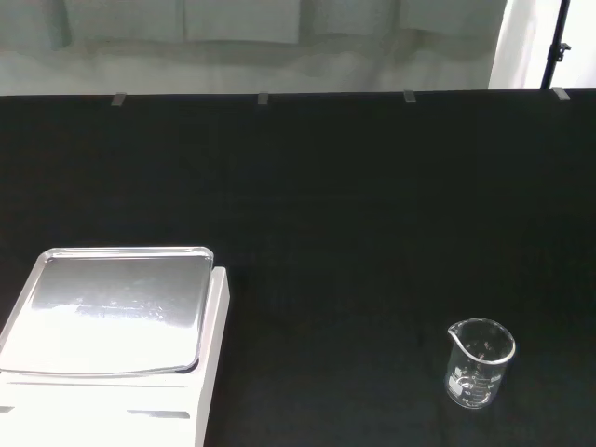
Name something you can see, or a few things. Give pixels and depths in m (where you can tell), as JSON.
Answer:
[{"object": "beaker", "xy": [480, 364]}, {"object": "scale", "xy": [113, 345], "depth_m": 0.536}]

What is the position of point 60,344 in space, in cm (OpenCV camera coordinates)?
(-22.5, 11.2, 53.7)

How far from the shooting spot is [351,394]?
0.57 meters

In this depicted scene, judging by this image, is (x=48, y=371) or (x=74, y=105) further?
(x=74, y=105)

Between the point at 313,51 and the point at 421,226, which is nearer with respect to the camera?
the point at 421,226

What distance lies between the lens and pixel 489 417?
0.56 metres

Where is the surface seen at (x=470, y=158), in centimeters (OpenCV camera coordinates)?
(26.7, -10.3, 89.7)

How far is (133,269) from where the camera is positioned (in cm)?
61.0

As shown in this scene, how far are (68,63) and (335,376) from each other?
833 mm

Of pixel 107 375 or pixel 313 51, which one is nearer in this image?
pixel 107 375

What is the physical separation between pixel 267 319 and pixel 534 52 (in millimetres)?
822

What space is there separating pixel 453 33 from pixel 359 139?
0.31 meters

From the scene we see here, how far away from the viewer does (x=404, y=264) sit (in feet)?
2.35

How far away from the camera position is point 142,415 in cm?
52.4

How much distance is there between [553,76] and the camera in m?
1.15

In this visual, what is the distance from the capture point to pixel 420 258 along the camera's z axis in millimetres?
724

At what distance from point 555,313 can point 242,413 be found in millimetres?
371

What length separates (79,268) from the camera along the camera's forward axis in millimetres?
611
